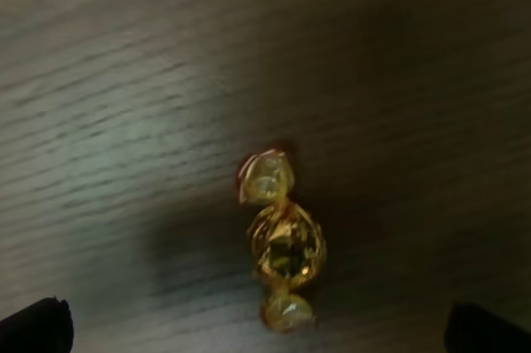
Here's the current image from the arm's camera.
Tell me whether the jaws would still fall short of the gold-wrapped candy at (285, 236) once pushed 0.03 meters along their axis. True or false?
false

